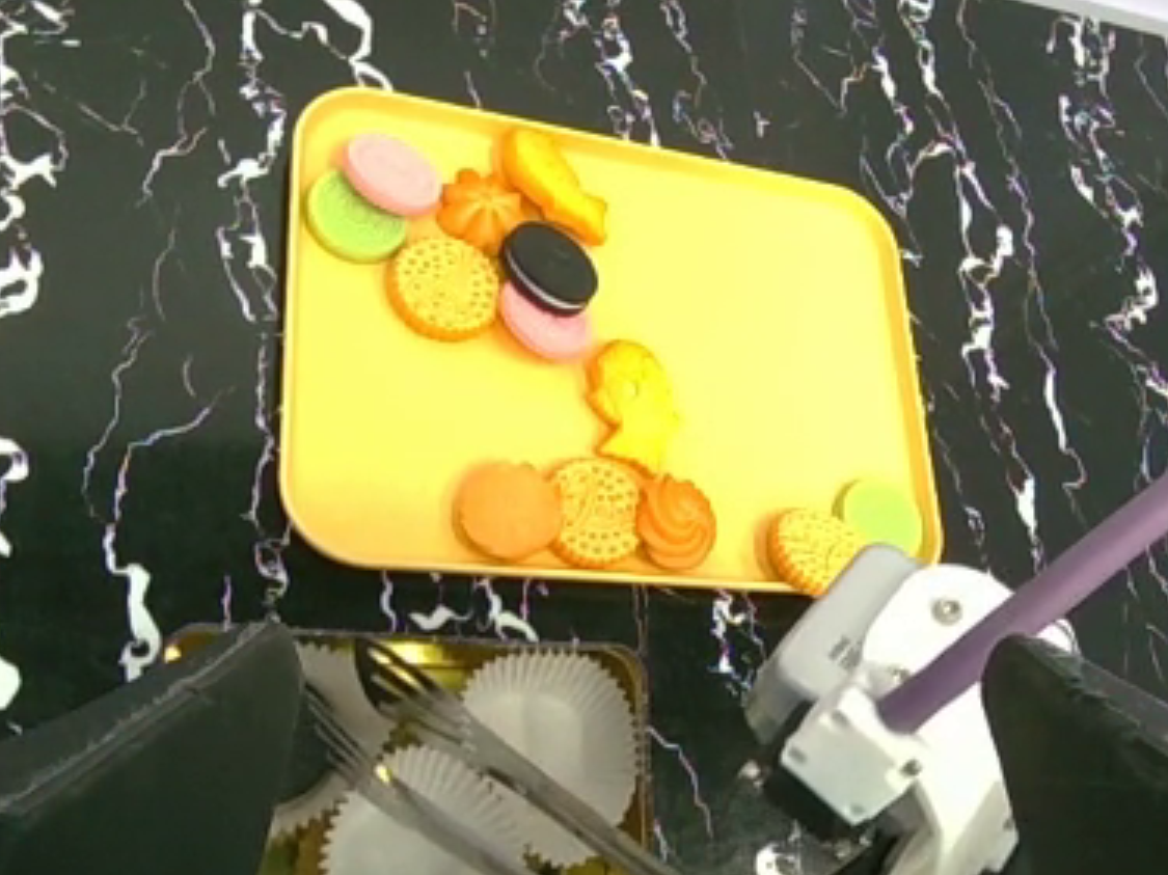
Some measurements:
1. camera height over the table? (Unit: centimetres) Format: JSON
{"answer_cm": 46.1}
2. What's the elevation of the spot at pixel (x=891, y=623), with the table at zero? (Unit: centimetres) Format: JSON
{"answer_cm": 27.9}
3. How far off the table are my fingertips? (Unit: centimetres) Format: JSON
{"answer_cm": 32.7}
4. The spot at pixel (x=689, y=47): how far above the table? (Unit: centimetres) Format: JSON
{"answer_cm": 0.0}
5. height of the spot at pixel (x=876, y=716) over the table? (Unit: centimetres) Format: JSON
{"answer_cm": 29.4}
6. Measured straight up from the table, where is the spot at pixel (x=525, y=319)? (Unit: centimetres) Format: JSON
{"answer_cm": 2.0}
